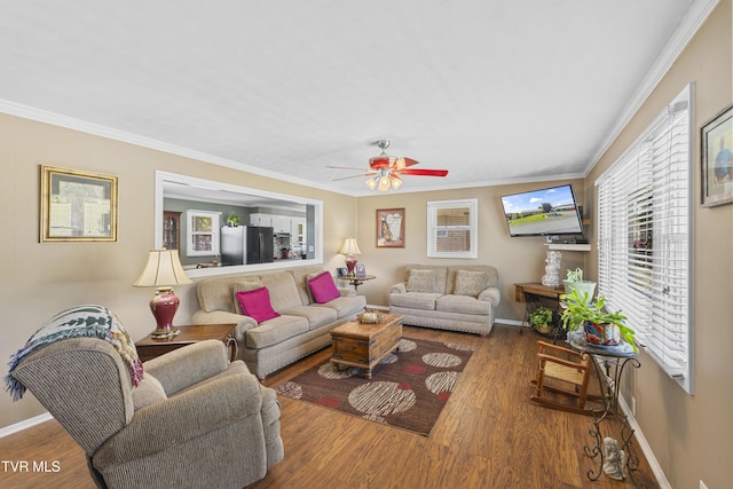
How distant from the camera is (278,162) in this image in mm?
3982

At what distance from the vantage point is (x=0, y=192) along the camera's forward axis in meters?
2.26

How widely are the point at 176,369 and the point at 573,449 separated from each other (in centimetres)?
266

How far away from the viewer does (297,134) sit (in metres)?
2.97

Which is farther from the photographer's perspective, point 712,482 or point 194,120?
point 194,120

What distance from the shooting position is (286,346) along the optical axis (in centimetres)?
342

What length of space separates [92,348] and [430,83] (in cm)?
225

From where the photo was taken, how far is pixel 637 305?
2.20m

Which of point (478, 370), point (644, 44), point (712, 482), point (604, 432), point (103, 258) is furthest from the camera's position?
point (478, 370)

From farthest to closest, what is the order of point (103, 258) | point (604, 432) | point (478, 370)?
point (478, 370), point (103, 258), point (604, 432)

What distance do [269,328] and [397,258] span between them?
3.36m

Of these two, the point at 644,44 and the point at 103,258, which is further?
the point at 103,258

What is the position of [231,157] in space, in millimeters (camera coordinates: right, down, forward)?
(-1618, -1047, 3775)

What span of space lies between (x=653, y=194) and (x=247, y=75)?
2.61 meters

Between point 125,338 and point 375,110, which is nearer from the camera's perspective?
point 125,338

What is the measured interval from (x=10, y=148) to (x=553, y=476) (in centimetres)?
428

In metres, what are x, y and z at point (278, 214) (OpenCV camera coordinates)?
(-2.05, -0.70, 7.34)

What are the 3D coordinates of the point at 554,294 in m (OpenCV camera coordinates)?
(2.51, 0.67, 4.19)

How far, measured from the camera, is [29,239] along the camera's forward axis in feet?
7.84

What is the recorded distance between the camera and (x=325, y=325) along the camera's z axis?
4.02m

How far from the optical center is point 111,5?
135cm

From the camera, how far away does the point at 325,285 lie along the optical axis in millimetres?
4781

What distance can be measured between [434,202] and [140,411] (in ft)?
16.7
